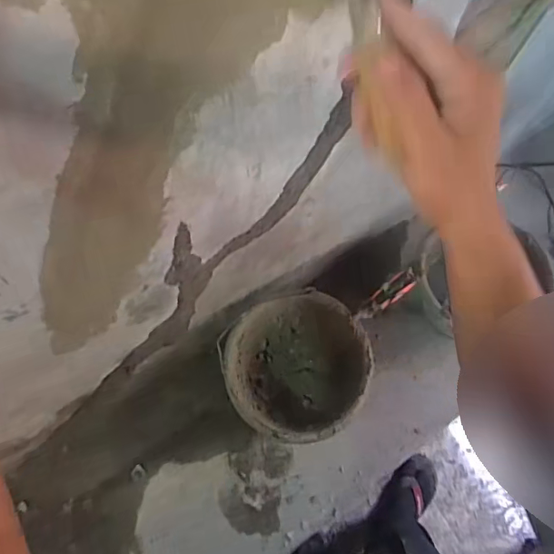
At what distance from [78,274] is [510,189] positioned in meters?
1.01

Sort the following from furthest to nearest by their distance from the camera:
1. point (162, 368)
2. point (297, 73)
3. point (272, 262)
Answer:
point (162, 368), point (272, 262), point (297, 73)

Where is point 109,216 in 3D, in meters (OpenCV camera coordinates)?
(-0.176, -0.063, 0.530)

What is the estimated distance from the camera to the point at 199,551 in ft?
2.97

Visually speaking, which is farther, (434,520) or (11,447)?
(434,520)

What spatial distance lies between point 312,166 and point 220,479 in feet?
2.01

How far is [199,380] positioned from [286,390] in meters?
0.18

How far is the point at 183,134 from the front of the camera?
0.49m

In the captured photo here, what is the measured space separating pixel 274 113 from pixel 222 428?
0.66 m

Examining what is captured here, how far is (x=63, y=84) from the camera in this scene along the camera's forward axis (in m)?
0.38

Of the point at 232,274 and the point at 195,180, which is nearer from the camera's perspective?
the point at 195,180

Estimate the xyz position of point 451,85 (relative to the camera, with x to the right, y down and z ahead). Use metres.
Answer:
(0.106, -0.116, 0.306)

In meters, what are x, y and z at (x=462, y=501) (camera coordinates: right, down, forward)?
(0.533, 0.645, 1.449)

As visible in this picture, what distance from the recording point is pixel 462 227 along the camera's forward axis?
13.48 inches

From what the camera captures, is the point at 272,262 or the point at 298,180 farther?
the point at 272,262

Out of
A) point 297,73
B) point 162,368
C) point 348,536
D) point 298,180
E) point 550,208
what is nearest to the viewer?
point 297,73

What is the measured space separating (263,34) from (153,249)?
0.981 feet

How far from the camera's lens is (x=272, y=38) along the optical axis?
1.507 feet

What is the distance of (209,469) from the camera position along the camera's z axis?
962 millimetres

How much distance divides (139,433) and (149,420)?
0.096 feet

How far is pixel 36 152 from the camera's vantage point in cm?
42.0

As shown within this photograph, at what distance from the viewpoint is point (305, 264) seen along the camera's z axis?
99.6cm

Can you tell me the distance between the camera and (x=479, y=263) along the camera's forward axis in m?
0.35
